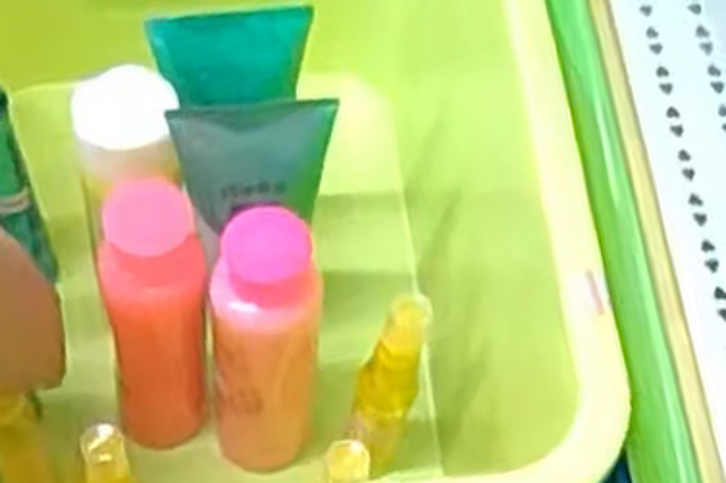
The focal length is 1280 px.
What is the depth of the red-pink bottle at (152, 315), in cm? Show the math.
Edges: (152, 177), (151, 450)
Physical size ≈ 15.6 cm
Size in pixels = sqrt((152 - 151)^2 + (450 - 177)^2) = 273 px
Depth = focal length * physical size / size in pixels = 1280 * 15.6 / 273 = 73.1 cm
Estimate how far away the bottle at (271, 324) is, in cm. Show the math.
Edges: (264, 205), (264, 474)
Physical size ≈ 15.1 cm
Size in pixels = 474 - 205 = 269 px
Depth = focal length * physical size / size in pixels = 1280 * 15.1 / 269 = 71.9 cm
